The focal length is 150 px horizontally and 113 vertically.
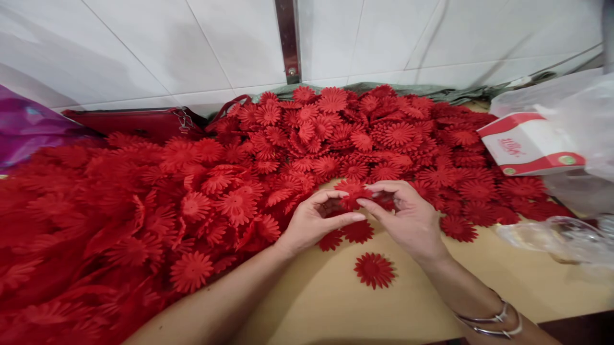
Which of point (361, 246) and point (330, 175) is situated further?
point (330, 175)

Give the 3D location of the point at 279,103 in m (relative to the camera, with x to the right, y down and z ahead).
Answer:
(-0.060, -0.213, 0.342)

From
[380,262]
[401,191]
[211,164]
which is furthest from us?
[211,164]

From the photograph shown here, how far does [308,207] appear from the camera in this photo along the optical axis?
229 millimetres

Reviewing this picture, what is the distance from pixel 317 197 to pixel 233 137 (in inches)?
11.37

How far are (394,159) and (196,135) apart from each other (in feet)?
1.45

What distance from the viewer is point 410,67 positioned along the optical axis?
38.9cm

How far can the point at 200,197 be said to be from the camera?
0.757 ft

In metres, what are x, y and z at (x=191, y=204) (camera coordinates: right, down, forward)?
(-0.172, 0.060, 0.226)

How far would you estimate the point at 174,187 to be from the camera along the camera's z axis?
10.07 inches

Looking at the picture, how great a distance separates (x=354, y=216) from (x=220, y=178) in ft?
0.76

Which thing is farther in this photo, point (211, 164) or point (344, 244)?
point (211, 164)

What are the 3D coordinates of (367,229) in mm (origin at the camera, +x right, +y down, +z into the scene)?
(111, 133, 271)

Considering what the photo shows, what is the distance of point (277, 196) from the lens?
25.7 centimetres

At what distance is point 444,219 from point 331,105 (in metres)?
0.36

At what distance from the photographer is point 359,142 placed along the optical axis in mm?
292

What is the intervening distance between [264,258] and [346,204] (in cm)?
15.6

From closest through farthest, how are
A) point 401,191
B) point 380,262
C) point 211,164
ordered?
point 401,191, point 380,262, point 211,164

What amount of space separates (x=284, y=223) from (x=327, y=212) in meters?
0.08

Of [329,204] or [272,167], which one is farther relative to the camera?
[272,167]

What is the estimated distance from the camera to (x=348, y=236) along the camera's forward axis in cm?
26.6

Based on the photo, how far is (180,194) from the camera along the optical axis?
0.815 feet

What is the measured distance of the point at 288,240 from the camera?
21.5 centimetres
